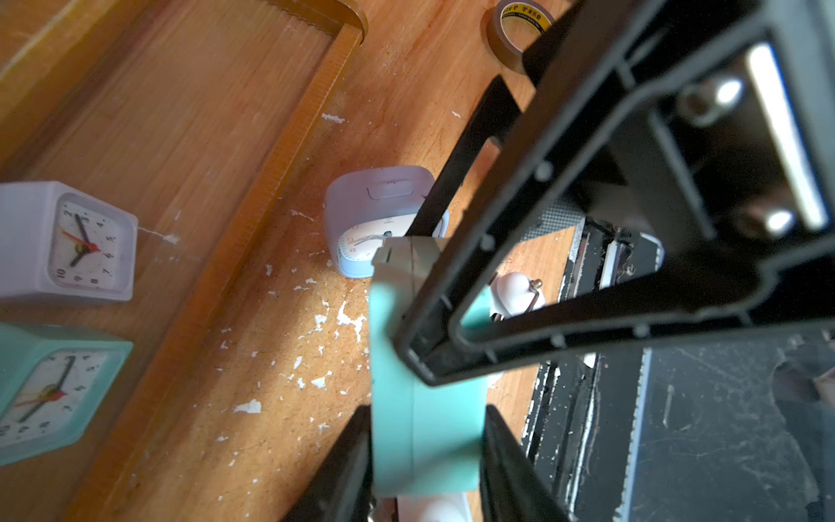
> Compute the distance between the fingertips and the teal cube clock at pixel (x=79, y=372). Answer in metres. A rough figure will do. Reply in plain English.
Straight-line range from the fingertips to the teal cube clock at pixel (x=79, y=372): 0.21 m.
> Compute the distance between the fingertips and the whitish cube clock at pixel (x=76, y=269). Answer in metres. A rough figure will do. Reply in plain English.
Straight-line range from the fingertips to the whitish cube clock at pixel (x=76, y=269): 0.22 m.
